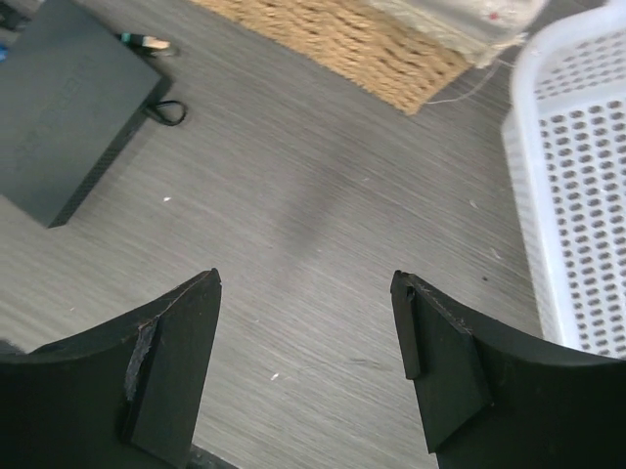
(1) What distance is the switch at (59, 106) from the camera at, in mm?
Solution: 301 millimetres
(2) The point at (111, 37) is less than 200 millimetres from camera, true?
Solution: no
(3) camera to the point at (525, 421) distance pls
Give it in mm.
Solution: 61 millimetres
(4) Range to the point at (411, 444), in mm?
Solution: 352 millimetres
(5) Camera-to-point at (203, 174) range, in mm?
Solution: 331 millimetres
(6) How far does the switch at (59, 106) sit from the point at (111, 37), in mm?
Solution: 69 millimetres
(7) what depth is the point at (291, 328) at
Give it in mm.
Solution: 343 millimetres
